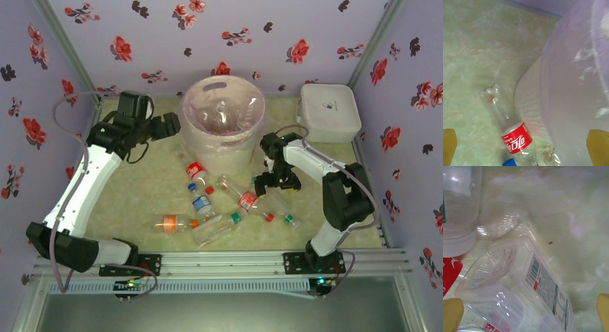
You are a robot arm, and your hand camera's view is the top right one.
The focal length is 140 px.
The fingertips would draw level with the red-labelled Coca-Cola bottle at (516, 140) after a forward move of 14.3 centimetres.
